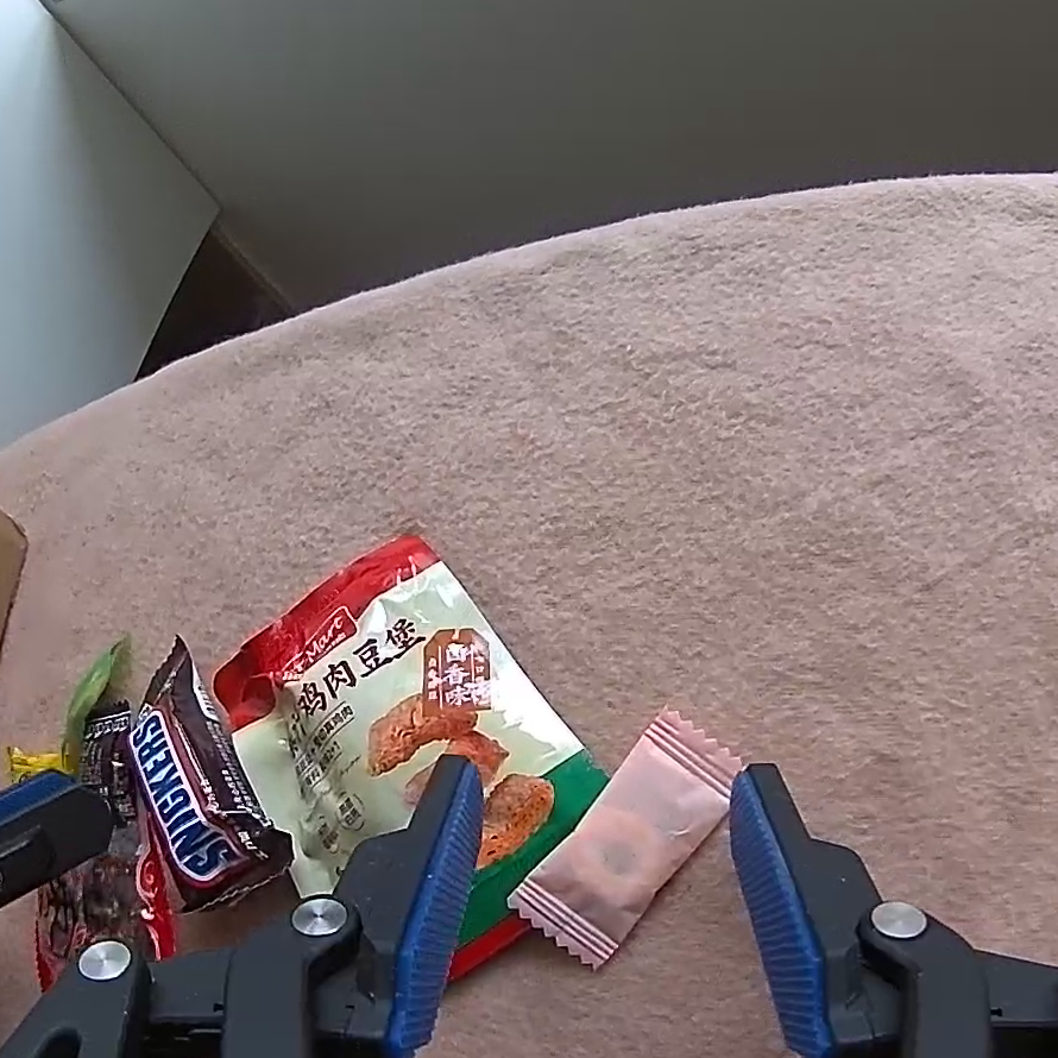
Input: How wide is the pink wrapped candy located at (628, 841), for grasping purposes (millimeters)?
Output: Approximately 20 mm.
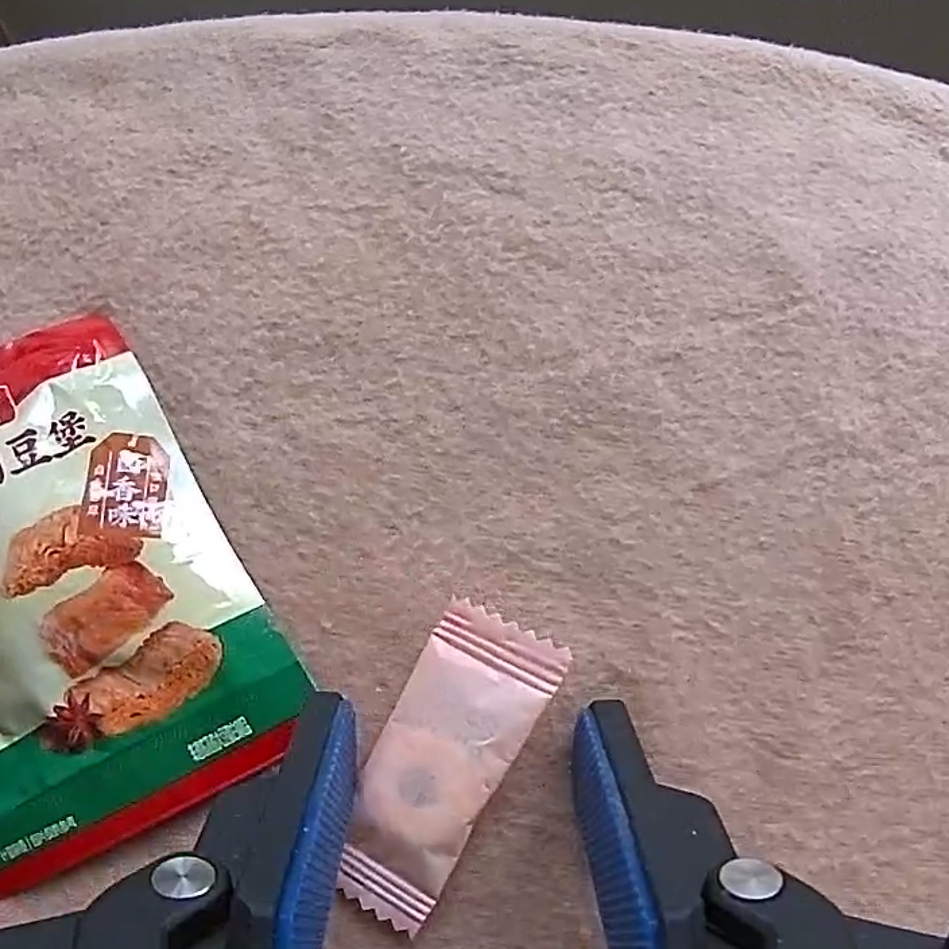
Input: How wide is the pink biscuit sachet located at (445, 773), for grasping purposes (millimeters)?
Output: Approximately 20 mm.
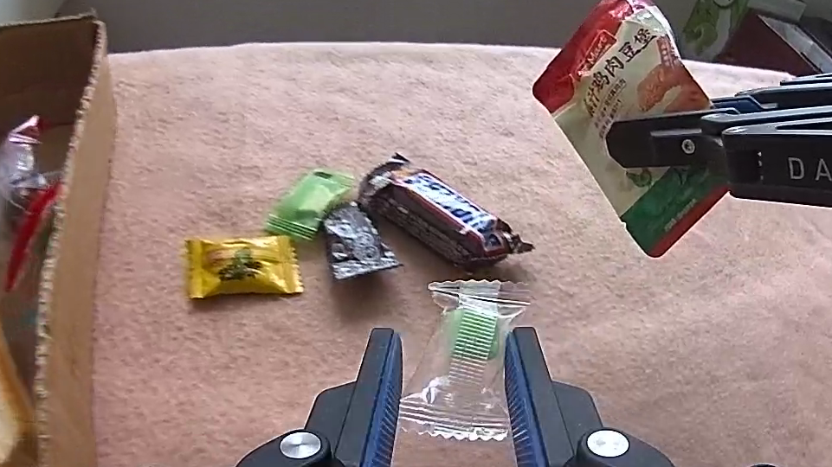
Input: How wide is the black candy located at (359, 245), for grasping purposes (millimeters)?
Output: Approximately 23 mm.
